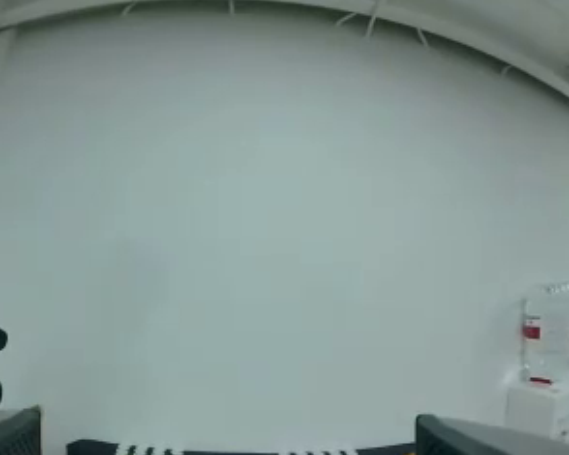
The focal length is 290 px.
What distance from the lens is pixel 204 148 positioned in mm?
1275

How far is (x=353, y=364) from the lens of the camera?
1129 mm

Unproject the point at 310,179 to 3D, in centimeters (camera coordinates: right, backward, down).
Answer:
(12.0, -134.9, -21.7)

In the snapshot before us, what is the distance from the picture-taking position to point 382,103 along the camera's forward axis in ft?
5.364

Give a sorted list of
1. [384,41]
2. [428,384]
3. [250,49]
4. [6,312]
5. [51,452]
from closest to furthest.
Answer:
[51,452] < [6,312] < [428,384] < [250,49] < [384,41]

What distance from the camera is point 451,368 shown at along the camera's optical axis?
1239 mm

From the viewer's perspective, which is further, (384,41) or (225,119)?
(384,41)

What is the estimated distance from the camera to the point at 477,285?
4.618 feet

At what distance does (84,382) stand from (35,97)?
1.489m

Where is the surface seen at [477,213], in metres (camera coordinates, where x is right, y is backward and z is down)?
(1.057, -1.553, -0.097)

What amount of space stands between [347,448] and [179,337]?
0.829 m

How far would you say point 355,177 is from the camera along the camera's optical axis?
1.414 m

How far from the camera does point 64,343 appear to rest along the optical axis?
865 mm

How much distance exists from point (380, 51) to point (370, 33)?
0.542ft

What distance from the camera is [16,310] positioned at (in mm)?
846

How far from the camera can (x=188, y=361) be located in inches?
38.36

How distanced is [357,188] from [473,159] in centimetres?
87.2

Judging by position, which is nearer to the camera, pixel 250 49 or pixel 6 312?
pixel 6 312

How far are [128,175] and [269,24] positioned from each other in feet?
4.231

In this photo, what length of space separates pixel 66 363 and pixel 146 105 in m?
1.232

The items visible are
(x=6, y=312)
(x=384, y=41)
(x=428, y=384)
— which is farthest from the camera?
(x=384, y=41)

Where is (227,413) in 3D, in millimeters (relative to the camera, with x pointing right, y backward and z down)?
(-189, -947, 697)

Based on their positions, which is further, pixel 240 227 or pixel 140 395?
pixel 240 227
